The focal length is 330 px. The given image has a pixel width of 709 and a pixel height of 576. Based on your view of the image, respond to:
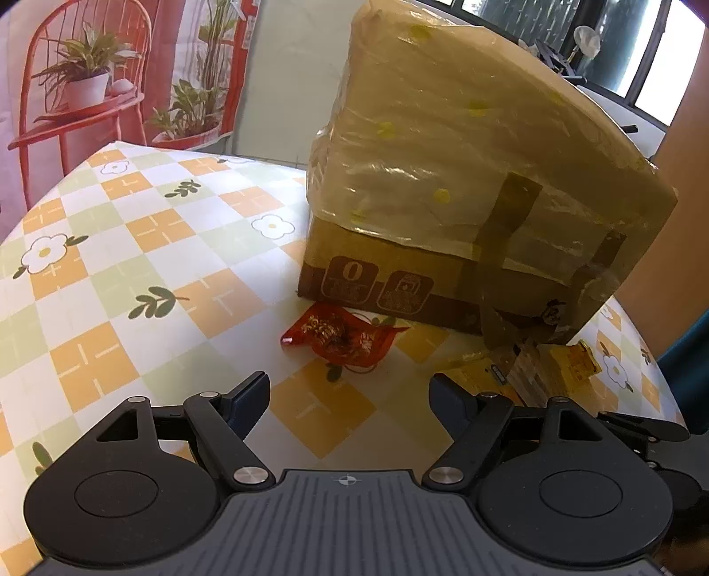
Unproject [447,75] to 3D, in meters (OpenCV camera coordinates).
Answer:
(0.050, -0.116, 0.137)

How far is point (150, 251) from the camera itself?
0.251m

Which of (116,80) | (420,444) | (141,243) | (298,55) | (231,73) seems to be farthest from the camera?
(298,55)

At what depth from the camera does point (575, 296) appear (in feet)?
0.813

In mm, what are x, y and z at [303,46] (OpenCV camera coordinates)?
(-205, -1119, 1146)

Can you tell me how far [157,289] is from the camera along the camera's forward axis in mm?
228

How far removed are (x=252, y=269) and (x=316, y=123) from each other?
1429 millimetres

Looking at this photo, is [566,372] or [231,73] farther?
[231,73]

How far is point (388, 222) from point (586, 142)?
14.4 cm

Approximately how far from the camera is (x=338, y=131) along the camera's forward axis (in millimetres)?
171

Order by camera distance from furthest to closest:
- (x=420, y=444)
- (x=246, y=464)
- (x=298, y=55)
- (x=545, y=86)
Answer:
(x=298, y=55) → (x=420, y=444) → (x=545, y=86) → (x=246, y=464)

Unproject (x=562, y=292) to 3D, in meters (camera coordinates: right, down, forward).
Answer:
(0.184, -0.006, 0.245)

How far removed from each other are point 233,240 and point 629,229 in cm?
35.0

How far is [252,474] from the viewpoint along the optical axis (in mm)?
61

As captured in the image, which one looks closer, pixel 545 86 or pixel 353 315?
pixel 545 86

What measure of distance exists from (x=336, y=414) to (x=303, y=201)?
25.3 centimetres

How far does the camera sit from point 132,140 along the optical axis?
0.763 metres

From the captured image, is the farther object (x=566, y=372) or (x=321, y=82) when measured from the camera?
(x=321, y=82)

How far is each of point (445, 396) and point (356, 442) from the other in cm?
9.8

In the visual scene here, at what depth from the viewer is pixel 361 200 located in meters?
0.195

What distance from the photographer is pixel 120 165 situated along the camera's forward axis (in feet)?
1.093

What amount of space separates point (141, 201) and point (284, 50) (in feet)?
4.313

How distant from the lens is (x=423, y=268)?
0.768ft
